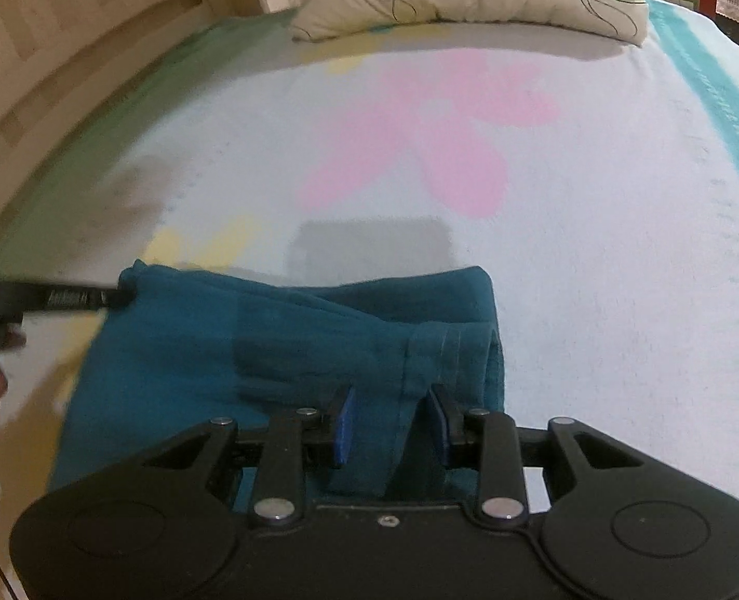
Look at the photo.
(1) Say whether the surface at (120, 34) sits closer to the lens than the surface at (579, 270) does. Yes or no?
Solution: no
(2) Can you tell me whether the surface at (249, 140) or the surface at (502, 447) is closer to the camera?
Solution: the surface at (502, 447)
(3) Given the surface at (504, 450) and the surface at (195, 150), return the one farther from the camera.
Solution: the surface at (195, 150)
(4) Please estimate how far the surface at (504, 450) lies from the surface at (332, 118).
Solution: 0.357 metres
